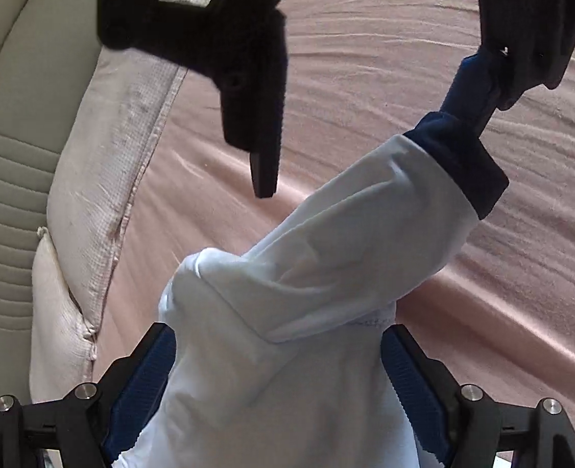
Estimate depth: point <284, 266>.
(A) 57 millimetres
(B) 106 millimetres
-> (B) 106 millimetres
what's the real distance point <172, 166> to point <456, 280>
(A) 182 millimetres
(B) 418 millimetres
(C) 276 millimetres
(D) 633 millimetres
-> (C) 276 millimetres
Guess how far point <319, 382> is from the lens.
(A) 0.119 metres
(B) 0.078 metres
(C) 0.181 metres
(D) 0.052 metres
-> (A) 0.119 metres
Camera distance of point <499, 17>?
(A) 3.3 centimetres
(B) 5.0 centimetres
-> (B) 5.0 centimetres
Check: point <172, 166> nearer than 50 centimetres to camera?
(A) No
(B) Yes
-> (B) Yes
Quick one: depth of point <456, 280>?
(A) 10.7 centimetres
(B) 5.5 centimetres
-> (A) 10.7 centimetres
